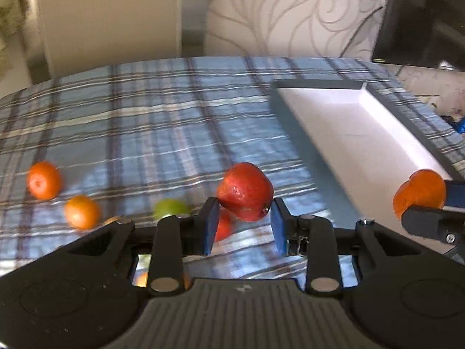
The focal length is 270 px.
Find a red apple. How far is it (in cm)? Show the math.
Position in the image: (245, 190)
Endpoints: (231, 212), (262, 172)
Apparent span = √((262 - 231)² + (212 - 172)²) = 51 px
Physical span ≈ 2.8 cm
Depth = focal length · physical span / apparent span = 270 · 2.8 / 51 = 14.8 cm
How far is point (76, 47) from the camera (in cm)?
43.5
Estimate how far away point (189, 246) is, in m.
0.10
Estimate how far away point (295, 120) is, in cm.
30.0
